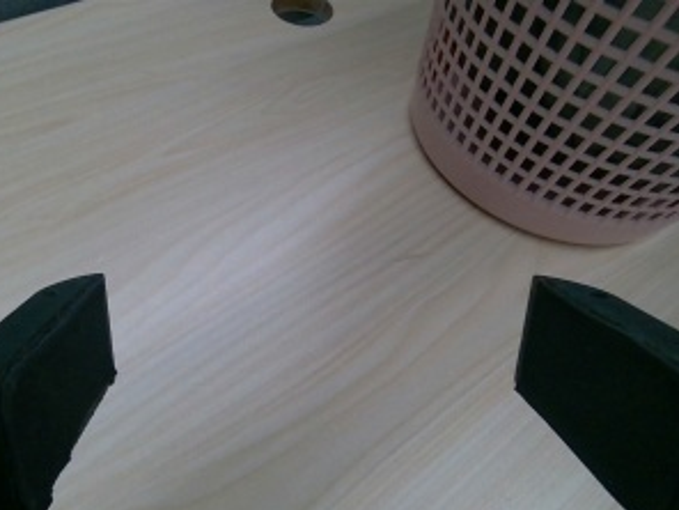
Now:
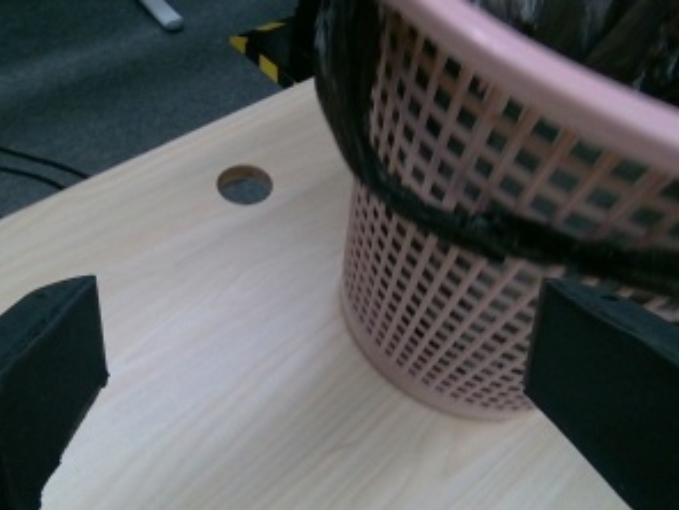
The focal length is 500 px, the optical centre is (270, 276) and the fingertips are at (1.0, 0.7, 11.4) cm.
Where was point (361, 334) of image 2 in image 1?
[435, 147]
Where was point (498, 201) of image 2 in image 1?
out of view
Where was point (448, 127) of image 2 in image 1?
out of view
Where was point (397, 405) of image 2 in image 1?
[474, 223]
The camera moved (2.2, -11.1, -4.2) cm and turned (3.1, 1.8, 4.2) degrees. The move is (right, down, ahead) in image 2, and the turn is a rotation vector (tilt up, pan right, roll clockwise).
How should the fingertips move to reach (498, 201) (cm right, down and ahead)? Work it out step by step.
Match in image 1: out of view, so can't triangulate
Depth ≈ 16.9 cm
Right of the camera = (x − centre x) × depth / focal length = (498 − 270) × 16.9 / 500 = 7.7 cm
Down from the camera = (y − centre y) × depth / focal length = (201 − 276) × 16.9 / 500 = -2.5 cm
From the fingertips = (right, down, depth) − fingertips = (7.7, -2.5, 16.9) − (1.0, 0.7, 11.4) = (6.7, -3.2, 5.5) cm
Between the fingers? no
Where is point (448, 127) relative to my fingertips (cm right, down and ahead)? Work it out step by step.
Match in image 1: out of view, so can't triangulate
Depth ≈ 16.4 cm
Right of the camera = (x − centre x) × depth / focal length = (448 − 270) × 16.4 / 500 = 5.8 cm
Down from the camera = (y − centre y) × depth / focal length = (127 − 276) × 16.4 / 500 = -4.9 cm
From the fingertips = (right, down, depth) − fingertips = (5.8, -4.9, 16.4) − (1.0, 0.7, 11.4) = (4.8, -5.6, 5.0) cm
Between the fingers? no
